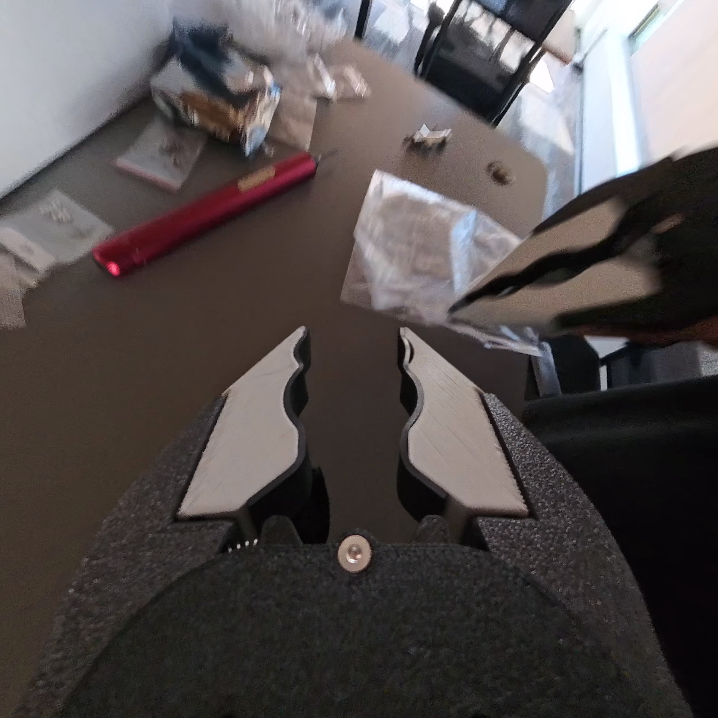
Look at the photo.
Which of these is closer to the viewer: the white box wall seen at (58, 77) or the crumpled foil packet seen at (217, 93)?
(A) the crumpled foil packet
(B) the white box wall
B
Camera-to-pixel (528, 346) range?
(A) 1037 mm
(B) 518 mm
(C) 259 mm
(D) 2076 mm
C
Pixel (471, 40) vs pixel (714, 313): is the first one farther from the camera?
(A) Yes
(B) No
A
